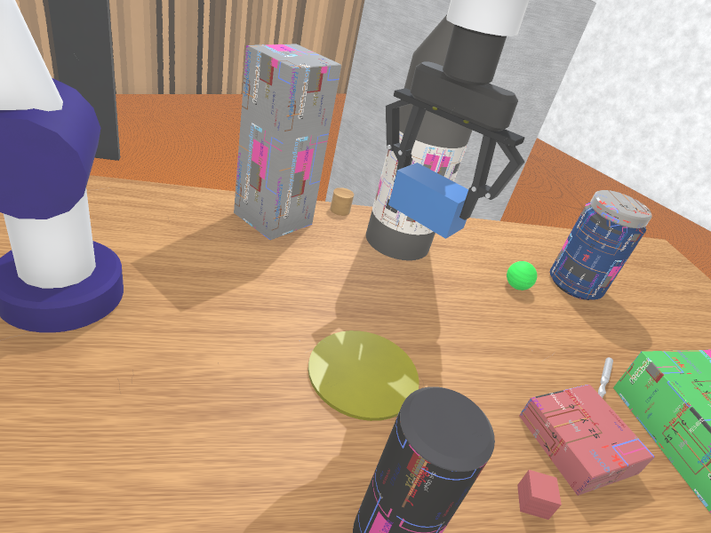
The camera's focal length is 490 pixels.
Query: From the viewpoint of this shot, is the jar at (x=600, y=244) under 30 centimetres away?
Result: no
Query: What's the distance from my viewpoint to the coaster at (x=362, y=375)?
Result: 45.2 centimetres
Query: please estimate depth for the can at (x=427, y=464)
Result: 24.9 centimetres
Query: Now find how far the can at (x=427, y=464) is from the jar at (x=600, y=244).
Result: 44.8 centimetres
